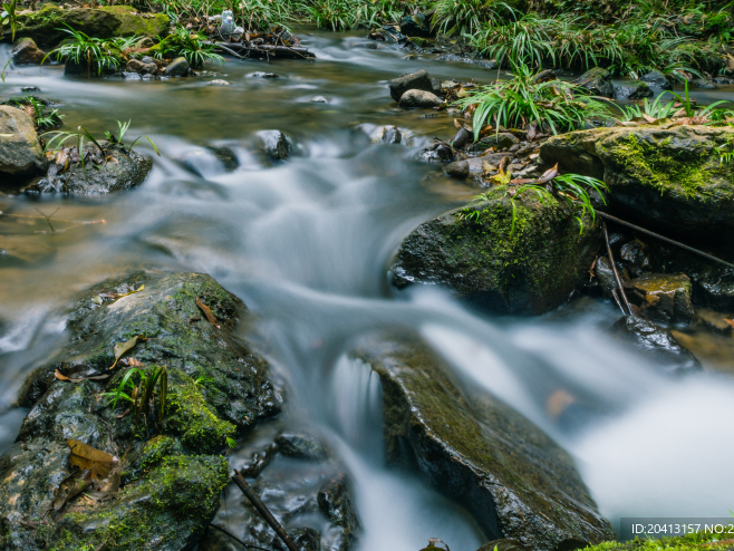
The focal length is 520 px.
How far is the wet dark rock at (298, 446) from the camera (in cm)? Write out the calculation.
Edges: (274, 441), (327, 451)
True size ≈ 26.7 cm
Apparent size = √((327 - 274)² + (451 - 441)²) = 54 px
Depth = focal length · true size / apparent size = 520 · 26.7 / 54 = 257.1 cm
